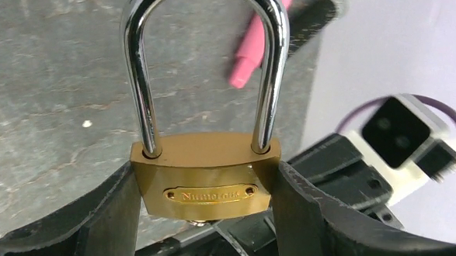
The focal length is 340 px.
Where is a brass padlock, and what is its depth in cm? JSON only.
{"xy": [207, 178], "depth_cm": 12.4}
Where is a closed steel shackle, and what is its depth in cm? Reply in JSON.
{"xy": [204, 43], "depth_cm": 38.7}
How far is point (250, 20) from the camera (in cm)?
44.3
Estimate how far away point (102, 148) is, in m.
0.31
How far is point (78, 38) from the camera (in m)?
0.27
